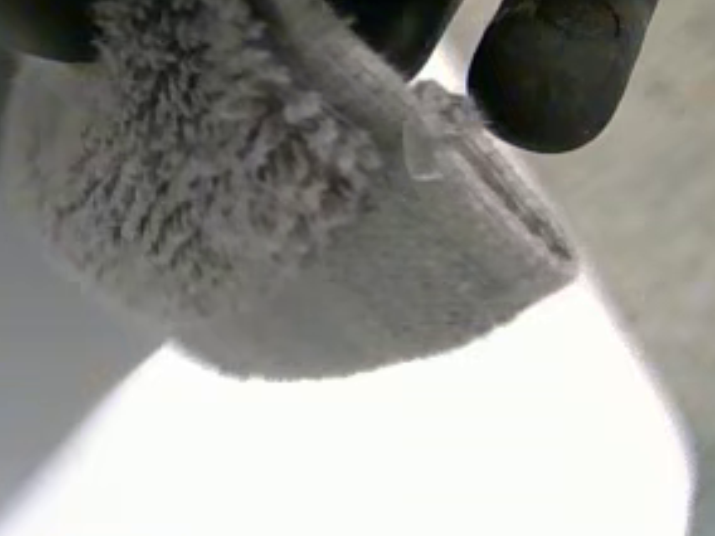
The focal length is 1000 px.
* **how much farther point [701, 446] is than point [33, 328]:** 458 millimetres
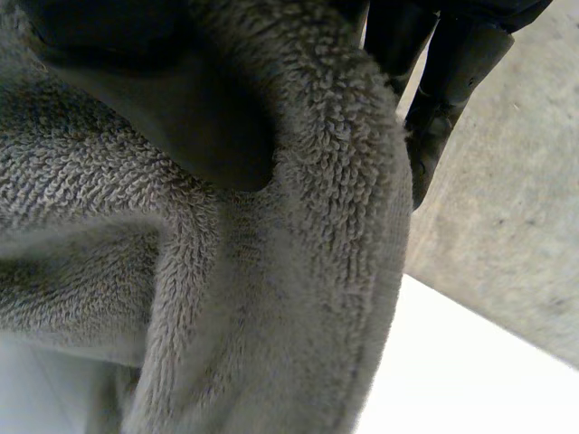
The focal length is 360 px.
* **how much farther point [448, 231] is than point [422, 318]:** 79 millimetres
